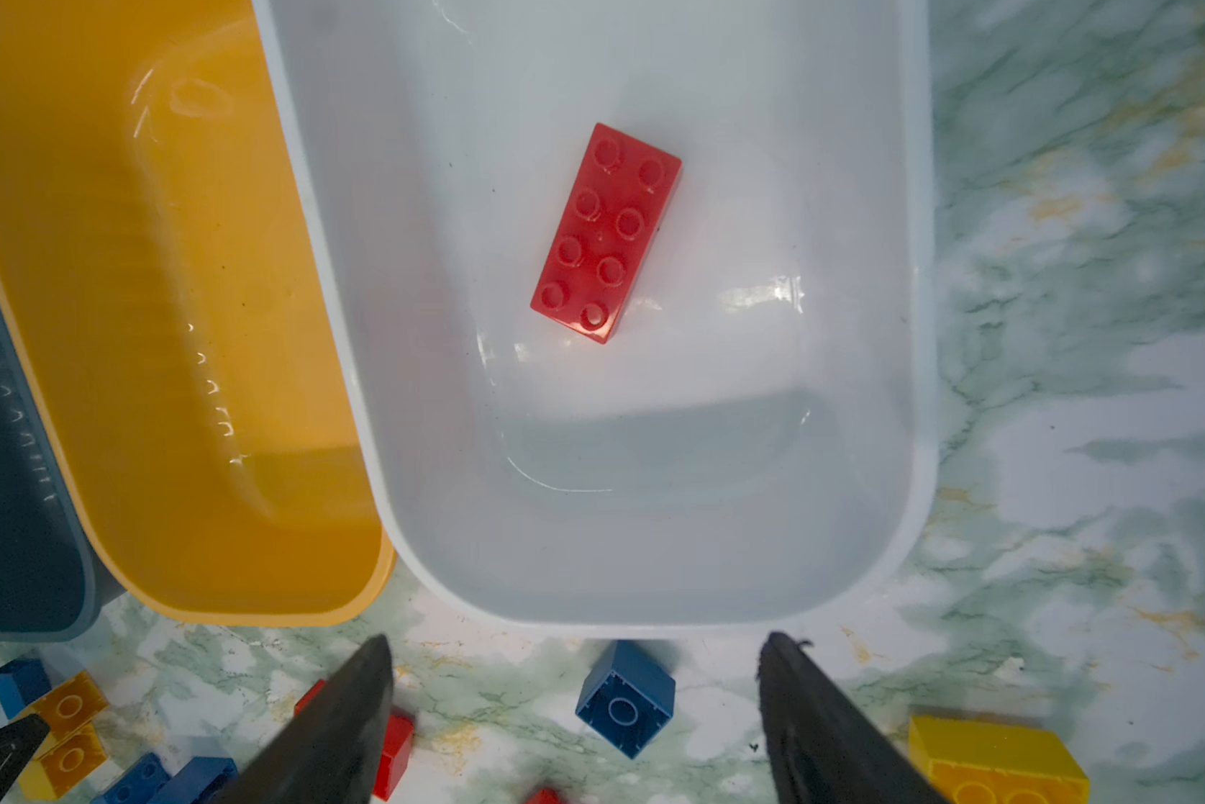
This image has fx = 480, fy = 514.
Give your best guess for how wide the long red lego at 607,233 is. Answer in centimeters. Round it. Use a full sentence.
A grasp on the long red lego at 607,233 requires a jaw opening of about 3 centimetres.
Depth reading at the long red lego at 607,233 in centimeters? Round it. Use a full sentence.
The picture puts the long red lego at 607,233 at a depth of 17 centimetres.
